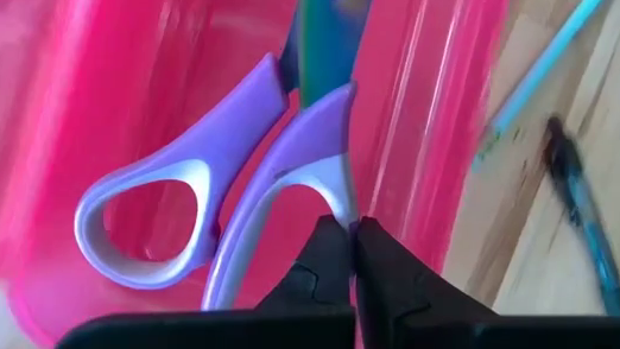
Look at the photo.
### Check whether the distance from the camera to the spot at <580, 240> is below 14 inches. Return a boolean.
True

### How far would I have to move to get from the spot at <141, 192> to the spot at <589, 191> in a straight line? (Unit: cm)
They're about 21.9 centimeters apart.

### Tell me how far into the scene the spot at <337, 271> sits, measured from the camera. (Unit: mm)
Depth: 73 millimeters.

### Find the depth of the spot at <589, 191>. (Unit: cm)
It's roughly 19.3 centimeters from the lens.

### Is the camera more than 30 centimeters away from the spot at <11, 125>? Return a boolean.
False

